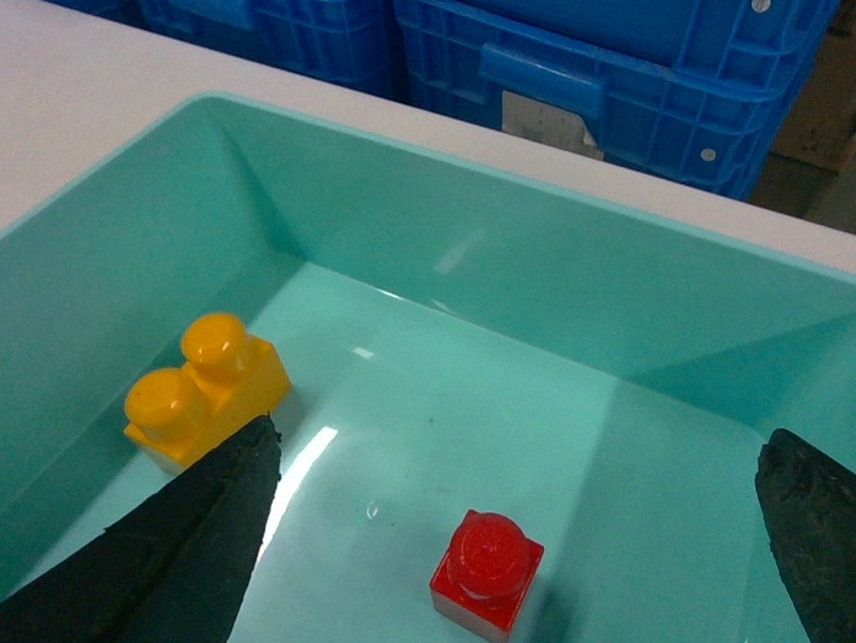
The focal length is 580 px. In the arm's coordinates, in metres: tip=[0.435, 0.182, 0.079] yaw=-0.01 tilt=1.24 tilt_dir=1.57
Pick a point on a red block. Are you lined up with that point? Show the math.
Red block: at (483, 576)
Where the gripper would land, going straight down: (495, 612)
Offset right in the image ≈ -0.004 m
Offset up in the image ≈ 0.007 m
Image right, in the arm's axes = (cos(yaw), sin(yaw)) = (cos(-0.01), sin(-0.01)) = (1.000, -0.010)
Image up, in the arm's axes = (-sin(yaw), cos(yaw)) = (0.010, 1.000)
Move = offset right * image right + offset up * image up = -0.004 * (1.000, -0.010) + 0.007 * (0.010, 1.000) = (-0.004, 0.007) m
Goal = tip + move = (0.435, 0.182) + (-0.004, 0.007) = (0.431, 0.189) m
Length of the move = sqrt((-0.004)^2 + 0.007^2) = 0.008 m
Lined up (within 0.02 m)? 0.008 < 0.02, so yes
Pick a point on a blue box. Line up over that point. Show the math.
Blue box: at (668, 124)
Where the gripper would land, going straight down: (495, 612)
Offset right in the image ≈ 0.131 m
Offset up in the image ≈ 0.328 m
Image right, in the arm's axes = (cos(yaw), sin(yaw)) = (cos(-0.01), sin(-0.01)) = (1.000, -0.010)
Image up, in the arm's axes = (-sin(yaw), cos(yaw)) = (0.010, 1.000)
Move = offset right * image right + offset up * image up = 0.131 * (1.000, -0.010) + 0.328 * (0.010, 1.000) = (0.134, 0.327) m
Goal = tip + move = (0.435, 0.182) + (0.134, 0.327) = (0.569, 0.509) m
Length of the move = sqrt(0.134^2 + 0.327^2) = 0.353 m
Already lined up (within 0.02 m)? 0.353 >= 0.02, so no
